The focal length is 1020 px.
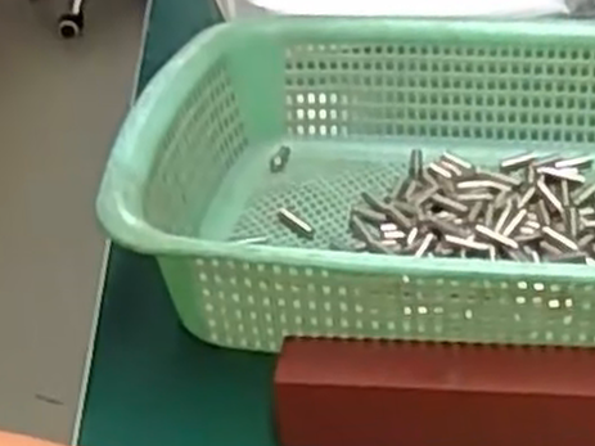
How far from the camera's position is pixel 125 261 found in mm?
459

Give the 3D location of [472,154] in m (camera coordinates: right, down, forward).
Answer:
(0.096, -0.037, 0.554)

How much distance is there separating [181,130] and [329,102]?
0.232 metres

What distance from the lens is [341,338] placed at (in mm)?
401

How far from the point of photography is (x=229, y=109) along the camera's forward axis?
53.6 cm

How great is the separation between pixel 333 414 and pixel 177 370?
96mm

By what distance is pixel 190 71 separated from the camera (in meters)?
0.499

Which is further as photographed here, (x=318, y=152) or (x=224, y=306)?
(x=318, y=152)

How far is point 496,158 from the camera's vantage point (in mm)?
547

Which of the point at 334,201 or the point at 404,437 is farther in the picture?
the point at 334,201

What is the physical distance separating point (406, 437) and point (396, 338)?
0.123 feet

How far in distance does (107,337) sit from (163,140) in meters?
0.092

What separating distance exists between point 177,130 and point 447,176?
14.9cm

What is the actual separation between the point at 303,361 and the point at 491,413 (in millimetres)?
74

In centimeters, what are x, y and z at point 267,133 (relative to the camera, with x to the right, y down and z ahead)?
(-1.6, -5.0, 56.1)

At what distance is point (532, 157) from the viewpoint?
541mm

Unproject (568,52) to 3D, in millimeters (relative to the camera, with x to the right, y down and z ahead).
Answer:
(144, -91, 529)

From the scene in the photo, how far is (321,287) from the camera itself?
388mm

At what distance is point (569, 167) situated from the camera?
0.532 metres

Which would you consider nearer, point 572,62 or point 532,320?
point 532,320

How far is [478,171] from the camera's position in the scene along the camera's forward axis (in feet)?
1.745
